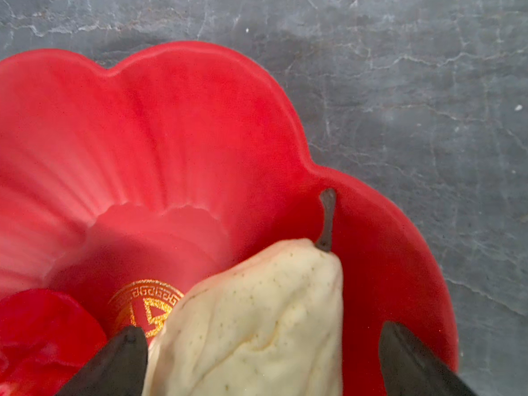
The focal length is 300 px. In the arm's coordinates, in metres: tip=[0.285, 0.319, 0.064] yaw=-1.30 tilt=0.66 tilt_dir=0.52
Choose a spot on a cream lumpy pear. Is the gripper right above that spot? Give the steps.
Cream lumpy pear: at (250, 342)
Spot straight below the gripper: (258, 338)
Error right in the picture ≈ 0.000 m
Error up in the picture ≈ 0.002 m
Picture right, in the arm's axes = (cos(yaw), sin(yaw)) = (cos(-1.30), sin(-1.30)) = (0.267, -0.964)
Picture up, in the arm's axes = (-sin(yaw), cos(yaw)) = (0.964, 0.267)
Move = error right * picture right + error up * picture up = 0.000 * (0.267, -0.964) + 0.002 * (0.964, 0.267) = (0.002, 0.001) m
Target = tip + move = (0.285, 0.319) + (0.002, 0.001) = (0.287, 0.320) m
Distance to move = sqrt(0.002^2 + 0.001^2) = 0.002 m
Lined up (within 0.02 m)? 0.002 < 0.02, so yes
